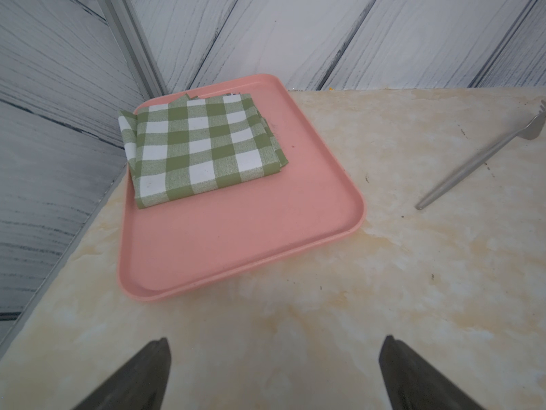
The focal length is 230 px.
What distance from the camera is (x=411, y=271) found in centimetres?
18.1

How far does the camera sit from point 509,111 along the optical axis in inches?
12.47

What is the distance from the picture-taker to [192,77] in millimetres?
383

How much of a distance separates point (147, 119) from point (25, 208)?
156 mm

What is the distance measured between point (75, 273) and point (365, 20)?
1.484 feet

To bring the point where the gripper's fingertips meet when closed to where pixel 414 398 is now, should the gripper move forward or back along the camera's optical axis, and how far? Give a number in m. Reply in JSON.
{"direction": "back", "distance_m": 0.023}

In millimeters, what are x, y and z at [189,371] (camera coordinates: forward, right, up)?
(145, -55, -102)

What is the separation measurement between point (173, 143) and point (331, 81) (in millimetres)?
283

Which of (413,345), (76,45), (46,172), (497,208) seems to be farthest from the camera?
(76,45)

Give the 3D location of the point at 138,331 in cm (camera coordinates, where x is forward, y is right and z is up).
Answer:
(16.1, -9.9, -8.7)

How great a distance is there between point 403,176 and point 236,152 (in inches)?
6.87

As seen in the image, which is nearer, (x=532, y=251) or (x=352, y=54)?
(x=532, y=251)

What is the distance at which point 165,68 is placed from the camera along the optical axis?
14.62 inches

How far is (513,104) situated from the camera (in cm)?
32.9

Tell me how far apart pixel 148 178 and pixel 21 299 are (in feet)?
0.626

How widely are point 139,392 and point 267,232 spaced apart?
14.3 centimetres

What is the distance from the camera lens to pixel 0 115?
0.213 meters

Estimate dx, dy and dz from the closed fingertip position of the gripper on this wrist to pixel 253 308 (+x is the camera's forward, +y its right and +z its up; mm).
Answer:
(74, -11, -18)

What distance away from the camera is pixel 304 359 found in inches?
5.76

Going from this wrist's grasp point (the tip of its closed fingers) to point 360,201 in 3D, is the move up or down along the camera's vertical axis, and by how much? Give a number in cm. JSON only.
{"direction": "up", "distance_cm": 5.7}

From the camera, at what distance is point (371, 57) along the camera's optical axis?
0.371m

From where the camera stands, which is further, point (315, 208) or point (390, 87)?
point (390, 87)

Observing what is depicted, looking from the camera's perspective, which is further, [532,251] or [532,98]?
[532,98]

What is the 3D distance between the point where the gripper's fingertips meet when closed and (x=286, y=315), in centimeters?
7.4

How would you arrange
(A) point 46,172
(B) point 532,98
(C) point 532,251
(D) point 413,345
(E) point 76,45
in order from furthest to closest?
(B) point 532,98 > (E) point 76,45 > (A) point 46,172 > (C) point 532,251 > (D) point 413,345

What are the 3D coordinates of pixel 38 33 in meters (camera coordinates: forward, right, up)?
(0.237, -0.244, 0.166)

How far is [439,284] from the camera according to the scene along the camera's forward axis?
0.573 feet
